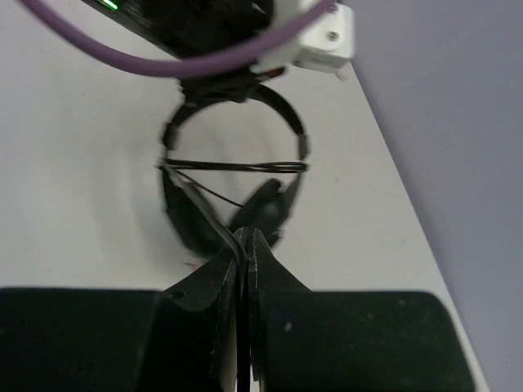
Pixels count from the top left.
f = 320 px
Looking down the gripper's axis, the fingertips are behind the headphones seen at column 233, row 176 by 264 millimetres.
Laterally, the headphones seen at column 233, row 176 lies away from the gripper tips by 40 millimetres left.
